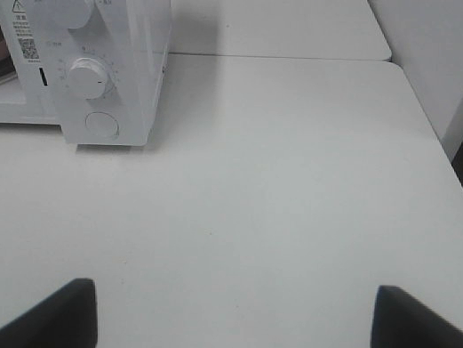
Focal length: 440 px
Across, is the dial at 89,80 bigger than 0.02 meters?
Yes
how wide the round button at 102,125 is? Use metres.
0.036
